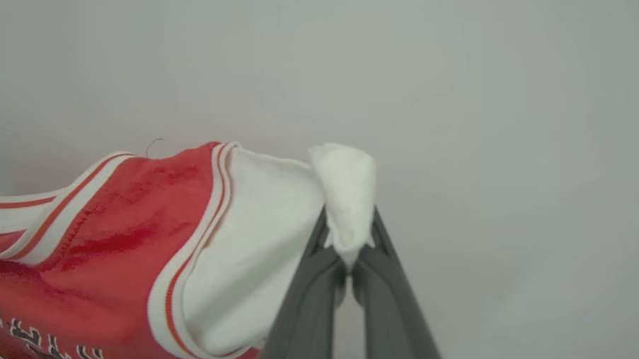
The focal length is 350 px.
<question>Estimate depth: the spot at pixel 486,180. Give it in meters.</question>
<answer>0.239 m</answer>
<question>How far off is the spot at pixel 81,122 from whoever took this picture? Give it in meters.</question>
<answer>0.283 m</answer>
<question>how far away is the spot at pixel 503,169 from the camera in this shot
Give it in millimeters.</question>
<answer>233 mm</answer>
